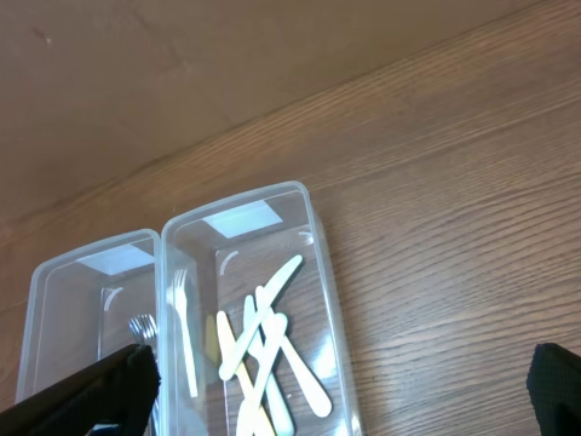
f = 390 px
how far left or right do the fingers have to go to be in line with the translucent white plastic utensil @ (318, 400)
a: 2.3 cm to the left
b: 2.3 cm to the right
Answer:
a
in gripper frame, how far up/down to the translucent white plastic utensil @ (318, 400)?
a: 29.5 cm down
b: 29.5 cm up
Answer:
a
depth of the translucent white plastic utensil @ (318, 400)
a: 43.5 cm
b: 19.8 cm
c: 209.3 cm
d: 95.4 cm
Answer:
a
